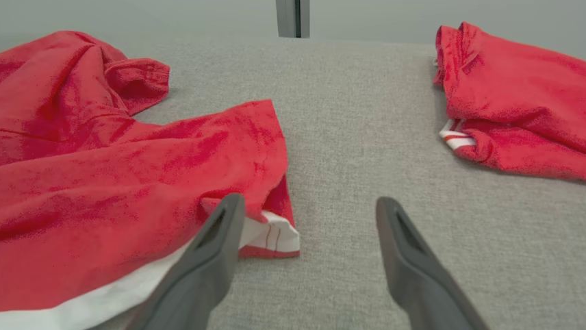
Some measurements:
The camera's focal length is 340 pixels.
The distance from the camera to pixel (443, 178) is 210 millimetres.
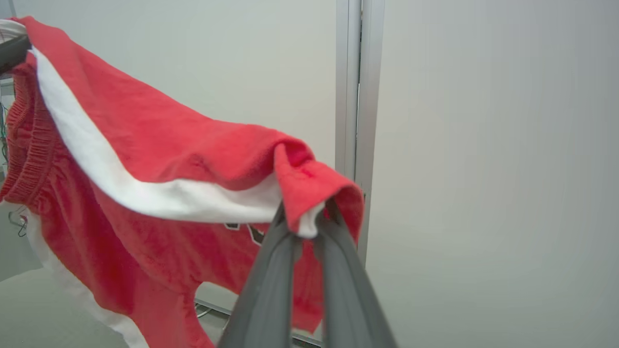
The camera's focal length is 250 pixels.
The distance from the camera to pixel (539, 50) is 322 millimetres.
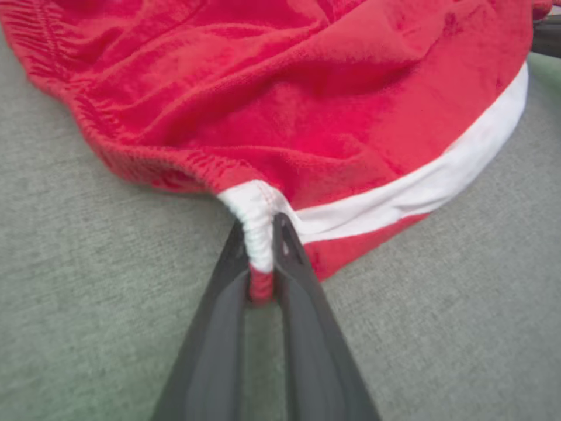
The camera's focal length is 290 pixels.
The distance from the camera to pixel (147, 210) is 103 millimetres.
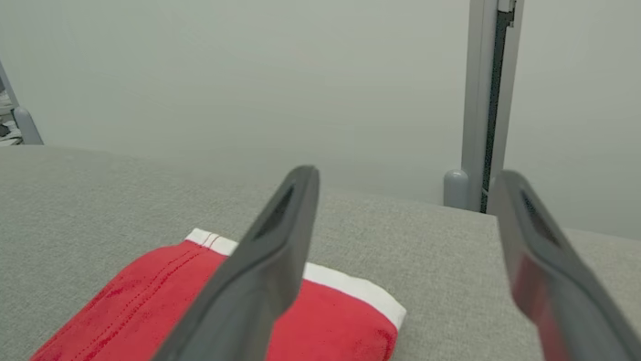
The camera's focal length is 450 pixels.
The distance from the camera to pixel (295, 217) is 94 millimetres.
